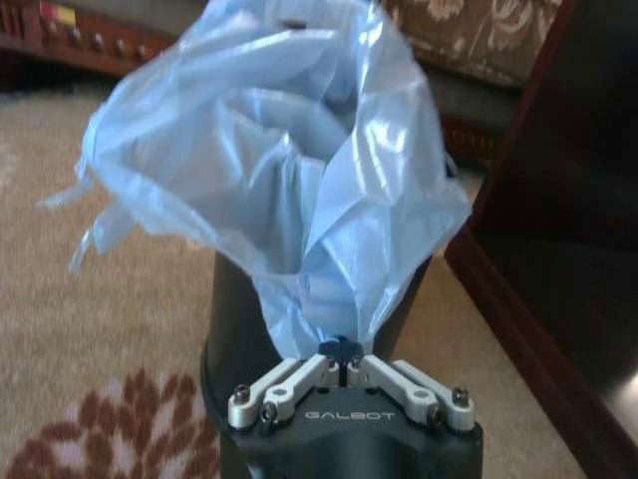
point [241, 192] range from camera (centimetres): 21.1
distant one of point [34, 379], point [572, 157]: point [572, 157]
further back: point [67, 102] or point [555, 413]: point [67, 102]
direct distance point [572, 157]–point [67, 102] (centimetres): 102.7
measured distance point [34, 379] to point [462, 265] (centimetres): 70.4
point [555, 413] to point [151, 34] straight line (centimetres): 93.2
